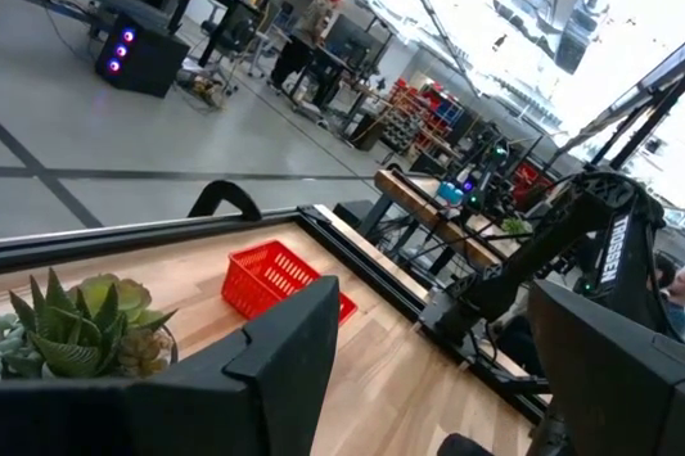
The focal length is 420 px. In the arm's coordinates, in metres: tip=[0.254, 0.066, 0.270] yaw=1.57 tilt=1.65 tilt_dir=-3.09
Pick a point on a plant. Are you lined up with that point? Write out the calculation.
Plant: at (77, 320)
Spot straight below the gripper: below the image
Error right in the image ≈ -0.122 m
Error up in the image ≈ 0.111 m
Image right, in the arm's axes = (cos(yaw), sin(yaw)) = (cos(1.57), sin(1.57)) = (0.001, 1.000)
Image up, in the arm's axes = (-sin(yaw), cos(yaw)) = (-1.000, 0.001)
Move = error right × image right + error up × image up = -0.122 × (0.001, 1.000) + 0.111 × (-1.000, 0.001) = (-0.111, -0.122) m
Target = tip + move = (0.254, 0.066) + (-0.111, -0.122) = (0.143, -0.056) m
Distance to move = √((-0.111)² + (-0.122)²) = 0.165 m
Lined up (within 0.02 m)? 0.165 ≥ 0.02, so no
